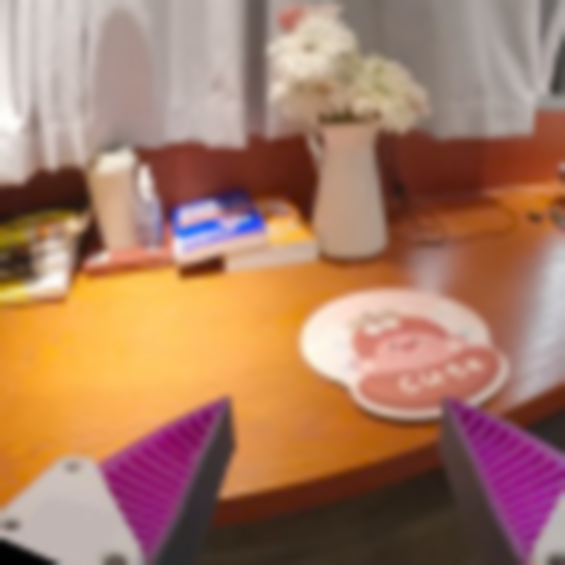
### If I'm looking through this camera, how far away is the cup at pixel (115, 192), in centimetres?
Around 68 cm.

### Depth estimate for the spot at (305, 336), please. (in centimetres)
54 cm, roughly.

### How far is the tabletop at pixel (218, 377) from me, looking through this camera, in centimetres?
Roughly 48 cm from the viewpoint.

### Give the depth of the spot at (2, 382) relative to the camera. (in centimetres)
About 46 cm.

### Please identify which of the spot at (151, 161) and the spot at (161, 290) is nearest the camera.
It's the spot at (161, 290).

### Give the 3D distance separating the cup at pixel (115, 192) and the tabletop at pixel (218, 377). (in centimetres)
roughly 37 cm

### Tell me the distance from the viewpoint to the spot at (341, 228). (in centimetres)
69 cm, roughly.

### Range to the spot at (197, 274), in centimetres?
It's 69 cm away.

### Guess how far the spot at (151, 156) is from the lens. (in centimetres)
The camera is 79 cm from the spot at (151, 156).

